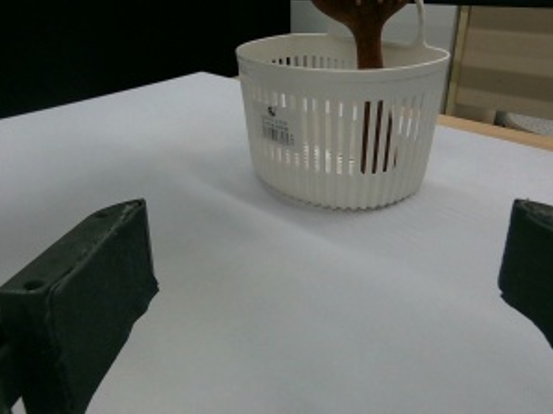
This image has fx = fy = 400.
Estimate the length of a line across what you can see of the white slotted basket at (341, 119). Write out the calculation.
Actual span ≈ 14.3 cm
Opposite edges: (250, 143), (442, 86)
Apparent span = √((442 − 250)² + (143 − 86)²) = 200 px
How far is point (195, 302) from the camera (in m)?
0.216
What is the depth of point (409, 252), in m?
0.247
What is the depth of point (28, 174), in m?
0.362
